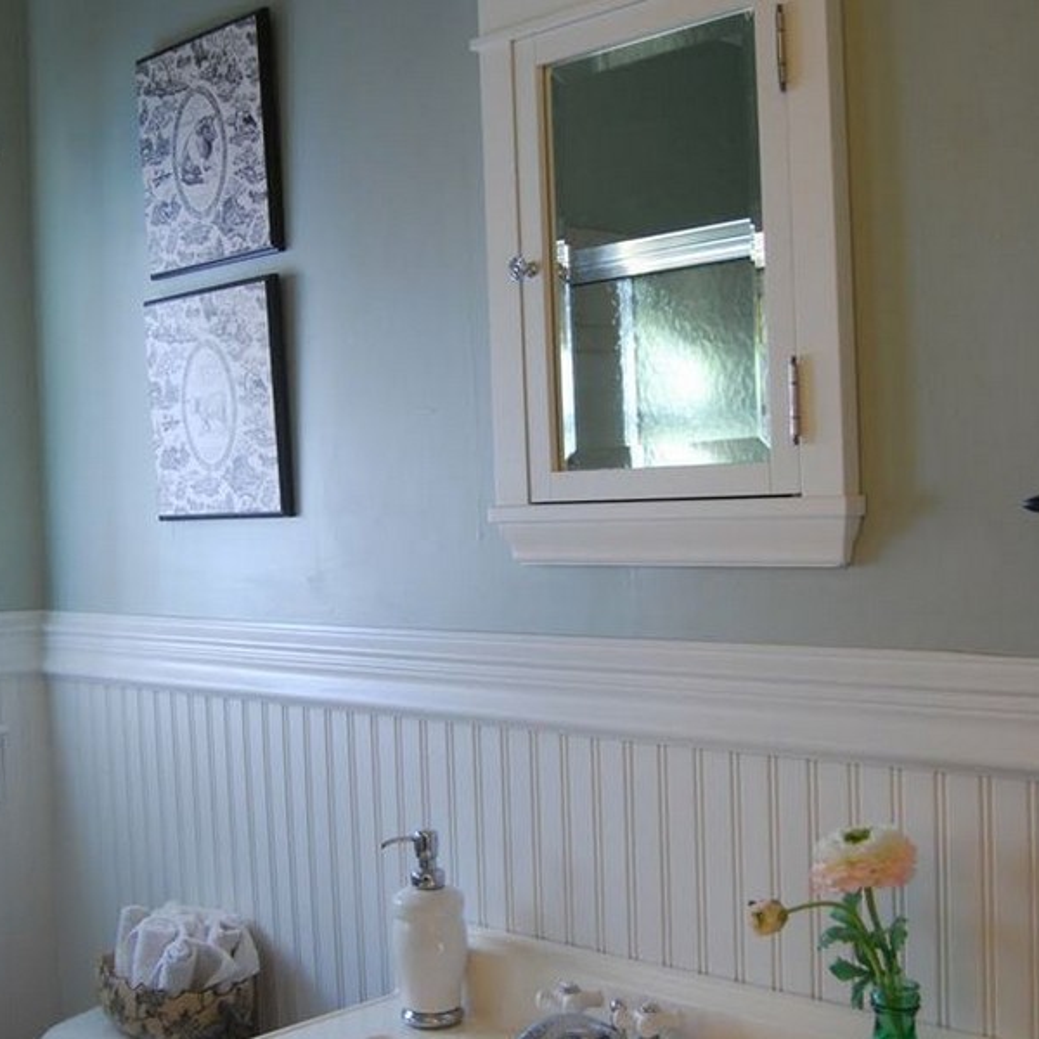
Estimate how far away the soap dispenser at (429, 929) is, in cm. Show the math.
Opposite edges: (418, 830), (439, 1029)
Physical span ≈ 22.3 cm
Span in pixels = √((439 - 418)² + (1029 - 830)²) = 200 px
Focal length ≈ 1510 px
Depth = focal length · physical span / span in pixels = 1510 · 22.3 / 200 = 168.4 cm
